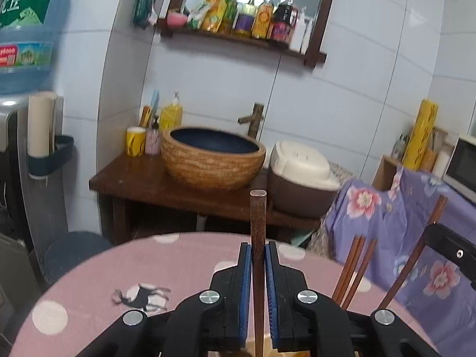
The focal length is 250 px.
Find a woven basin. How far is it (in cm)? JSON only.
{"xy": [213, 161], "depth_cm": 73.1}
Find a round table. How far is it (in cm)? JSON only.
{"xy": [96, 303], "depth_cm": 32.0}
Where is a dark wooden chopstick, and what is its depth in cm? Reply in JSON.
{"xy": [258, 222], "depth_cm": 11.3}
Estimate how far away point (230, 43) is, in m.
0.966
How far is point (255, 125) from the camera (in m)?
1.050
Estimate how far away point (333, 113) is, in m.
1.141
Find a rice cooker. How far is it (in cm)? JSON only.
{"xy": [301, 172], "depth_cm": 71.8}
